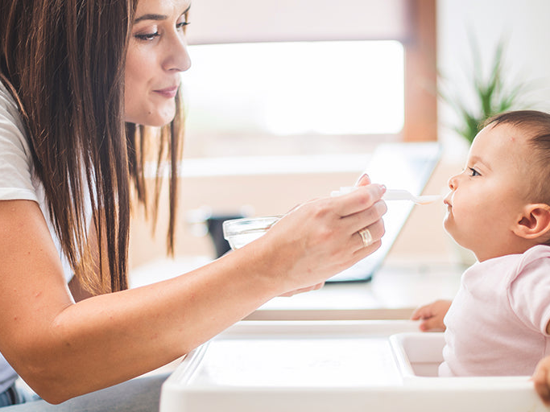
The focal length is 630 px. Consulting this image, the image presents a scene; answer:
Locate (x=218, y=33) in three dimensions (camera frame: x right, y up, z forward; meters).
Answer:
(-0.21, 0.65, 2.38)

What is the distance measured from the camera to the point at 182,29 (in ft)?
3.56

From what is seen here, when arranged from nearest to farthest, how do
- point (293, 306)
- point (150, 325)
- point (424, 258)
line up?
point (150, 325) < point (293, 306) < point (424, 258)

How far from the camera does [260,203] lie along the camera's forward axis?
220cm

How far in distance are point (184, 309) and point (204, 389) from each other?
101mm

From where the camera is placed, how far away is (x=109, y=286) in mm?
896

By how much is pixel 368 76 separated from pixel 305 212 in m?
1.85

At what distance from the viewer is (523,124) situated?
2.80ft

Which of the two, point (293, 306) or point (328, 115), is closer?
point (293, 306)

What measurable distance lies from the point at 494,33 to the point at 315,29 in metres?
0.64

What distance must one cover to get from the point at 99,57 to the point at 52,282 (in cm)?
31

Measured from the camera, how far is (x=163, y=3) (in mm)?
922

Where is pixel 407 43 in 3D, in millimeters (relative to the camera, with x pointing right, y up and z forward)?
(490, 605, 2347)

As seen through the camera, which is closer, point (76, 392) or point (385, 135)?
point (76, 392)

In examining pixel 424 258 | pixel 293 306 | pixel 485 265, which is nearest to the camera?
pixel 485 265

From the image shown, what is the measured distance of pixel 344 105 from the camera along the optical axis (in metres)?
2.49

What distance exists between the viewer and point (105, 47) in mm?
816

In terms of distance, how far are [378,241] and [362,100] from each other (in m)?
1.80

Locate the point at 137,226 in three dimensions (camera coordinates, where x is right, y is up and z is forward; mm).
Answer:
(-479, -71, 2190)

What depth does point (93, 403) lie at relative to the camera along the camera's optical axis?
0.87m

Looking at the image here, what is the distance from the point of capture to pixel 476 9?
2.11 m

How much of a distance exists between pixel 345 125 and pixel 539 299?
1.86 m

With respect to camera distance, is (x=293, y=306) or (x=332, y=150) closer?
(x=293, y=306)
